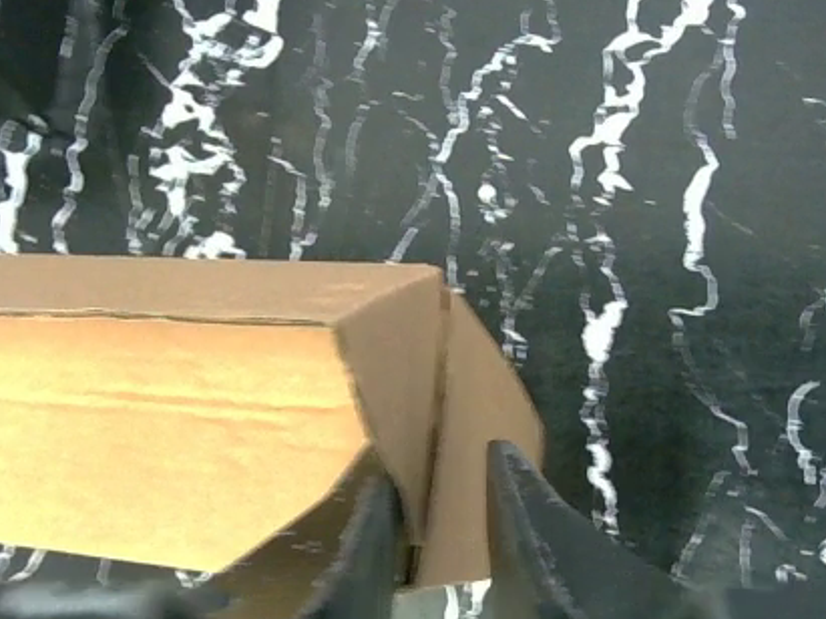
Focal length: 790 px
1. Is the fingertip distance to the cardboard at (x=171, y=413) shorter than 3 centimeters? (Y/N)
N
